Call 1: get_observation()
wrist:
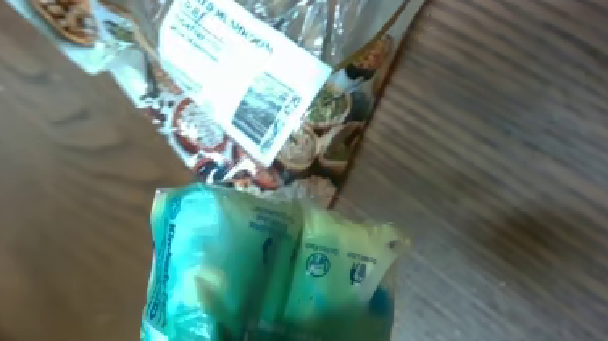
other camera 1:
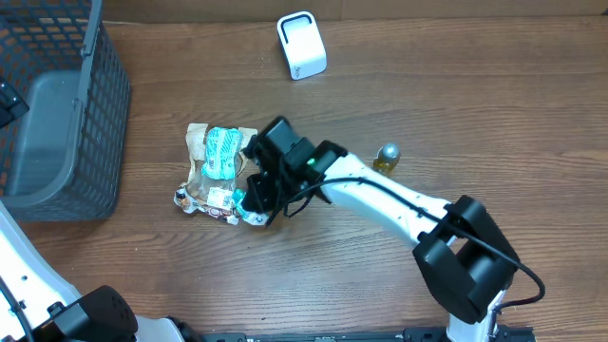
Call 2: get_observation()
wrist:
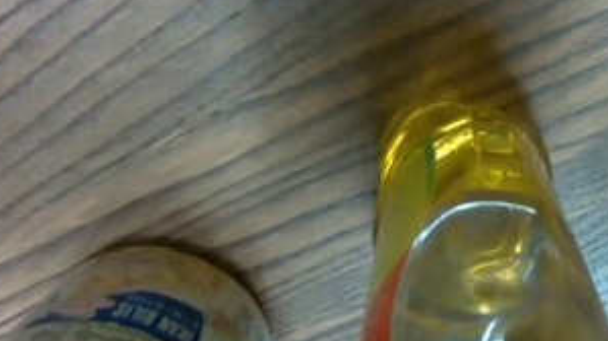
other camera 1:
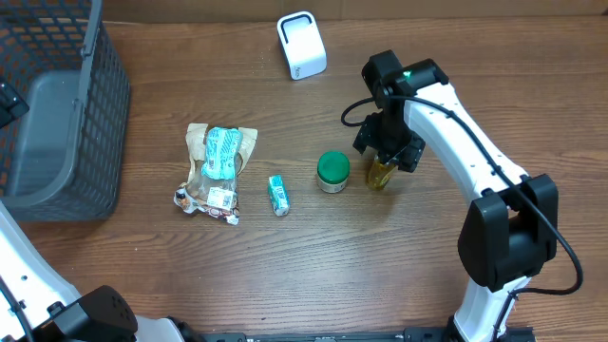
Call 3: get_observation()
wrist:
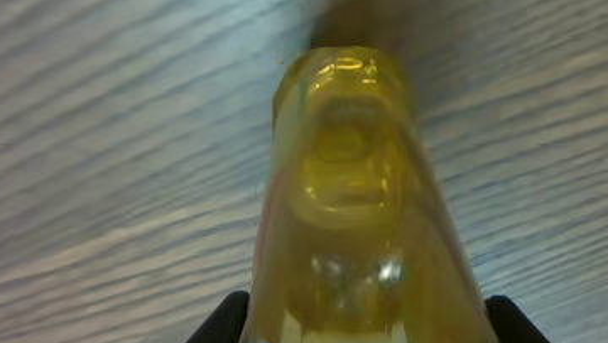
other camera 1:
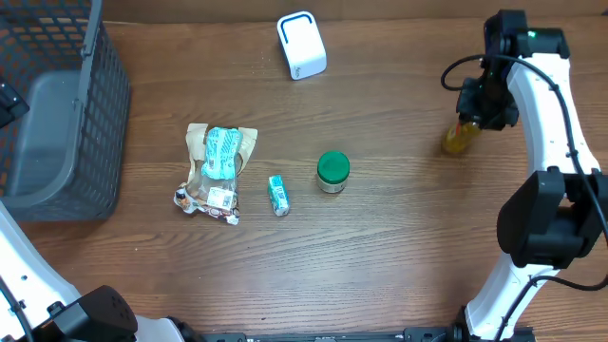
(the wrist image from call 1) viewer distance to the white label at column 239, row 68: 14.9 centimetres
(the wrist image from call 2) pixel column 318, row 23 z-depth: 17.2 centimetres
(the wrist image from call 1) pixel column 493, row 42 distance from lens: 15.3 centimetres
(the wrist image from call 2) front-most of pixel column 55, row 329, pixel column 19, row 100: pixel column 55, row 329
